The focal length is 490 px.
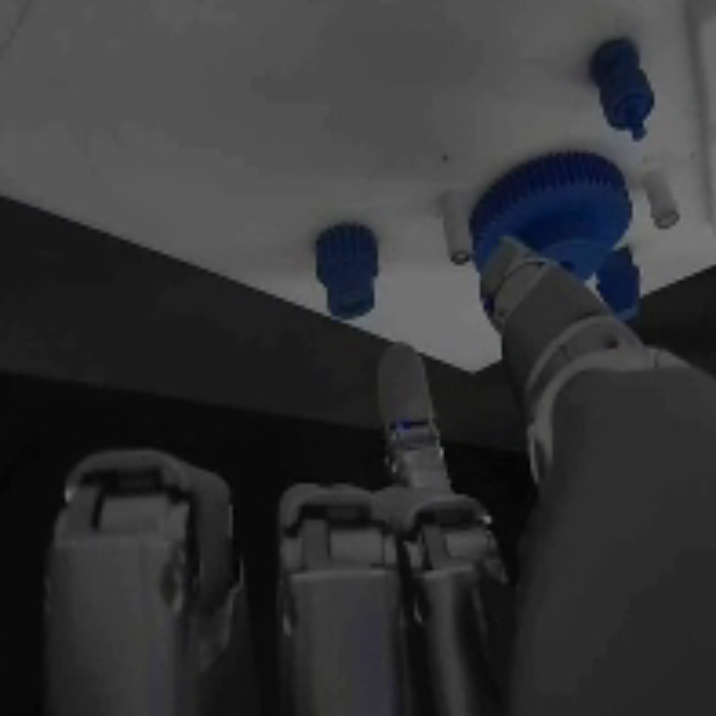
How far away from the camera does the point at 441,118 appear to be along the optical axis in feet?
0.435

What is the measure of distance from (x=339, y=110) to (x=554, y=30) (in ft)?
0.187

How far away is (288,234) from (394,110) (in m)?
0.057

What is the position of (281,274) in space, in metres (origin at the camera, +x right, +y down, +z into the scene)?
(-0.030, -0.026, 0.194)

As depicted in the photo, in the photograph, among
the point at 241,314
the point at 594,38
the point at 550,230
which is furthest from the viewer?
the point at 241,314

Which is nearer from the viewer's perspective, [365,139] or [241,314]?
[365,139]

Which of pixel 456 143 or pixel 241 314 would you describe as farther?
pixel 241 314

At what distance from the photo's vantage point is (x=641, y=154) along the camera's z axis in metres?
0.146

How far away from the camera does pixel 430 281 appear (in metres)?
0.212

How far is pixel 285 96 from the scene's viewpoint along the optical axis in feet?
0.399

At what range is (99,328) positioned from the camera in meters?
0.208

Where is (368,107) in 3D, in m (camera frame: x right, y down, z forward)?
(0.000, -0.053, 0.127)

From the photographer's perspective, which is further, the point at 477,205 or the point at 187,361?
the point at 187,361

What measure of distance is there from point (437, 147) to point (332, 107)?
3.5 centimetres

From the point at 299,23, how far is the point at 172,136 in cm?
4.3

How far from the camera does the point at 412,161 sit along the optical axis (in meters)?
0.147

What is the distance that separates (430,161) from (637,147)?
7.1 cm

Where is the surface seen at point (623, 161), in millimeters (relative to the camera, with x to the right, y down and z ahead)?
(88, -59, 149)

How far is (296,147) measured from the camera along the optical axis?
0.137 meters

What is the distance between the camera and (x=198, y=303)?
0.205m

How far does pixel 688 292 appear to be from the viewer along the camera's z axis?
0.257m

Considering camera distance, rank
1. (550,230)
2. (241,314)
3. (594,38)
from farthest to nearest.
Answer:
(241,314) → (550,230) → (594,38)

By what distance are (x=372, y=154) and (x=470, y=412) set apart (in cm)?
30.9
